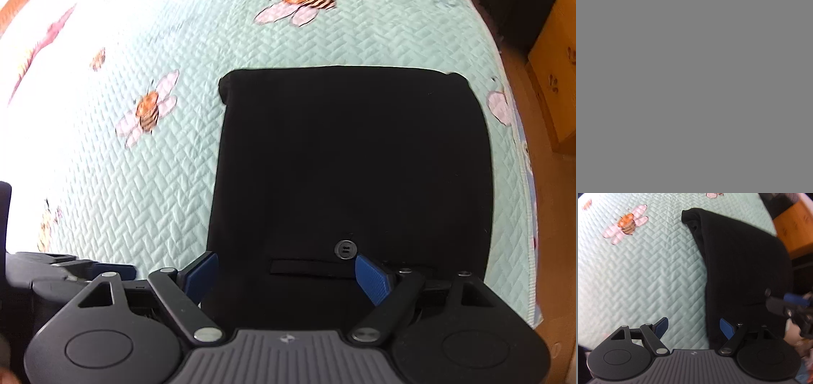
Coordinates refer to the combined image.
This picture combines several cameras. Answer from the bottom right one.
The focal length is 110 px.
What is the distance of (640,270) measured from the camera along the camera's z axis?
0.784ft

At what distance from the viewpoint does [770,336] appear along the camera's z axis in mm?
71

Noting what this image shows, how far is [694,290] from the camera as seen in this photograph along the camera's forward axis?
25.4cm

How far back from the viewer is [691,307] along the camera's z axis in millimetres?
248

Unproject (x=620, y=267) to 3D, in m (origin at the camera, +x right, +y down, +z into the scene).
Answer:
(-0.186, -0.064, 0.229)

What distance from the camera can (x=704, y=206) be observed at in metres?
0.289

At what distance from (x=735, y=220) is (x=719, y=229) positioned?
72mm

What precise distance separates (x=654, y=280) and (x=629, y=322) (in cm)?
11.5

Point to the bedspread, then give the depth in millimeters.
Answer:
[636, 275], 236 millimeters

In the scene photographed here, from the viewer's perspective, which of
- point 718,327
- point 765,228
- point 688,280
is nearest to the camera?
point 718,327

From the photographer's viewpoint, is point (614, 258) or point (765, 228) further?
point (765, 228)

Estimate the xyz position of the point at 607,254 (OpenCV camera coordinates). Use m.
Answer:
(-0.245, -0.109, 0.223)

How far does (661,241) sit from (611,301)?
0.202 meters

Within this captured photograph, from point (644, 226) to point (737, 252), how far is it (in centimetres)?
26.2

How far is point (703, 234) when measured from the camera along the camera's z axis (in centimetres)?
21.4

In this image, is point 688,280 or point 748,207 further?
point 748,207

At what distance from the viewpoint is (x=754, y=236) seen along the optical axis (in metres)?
0.230

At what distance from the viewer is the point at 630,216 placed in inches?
9.60
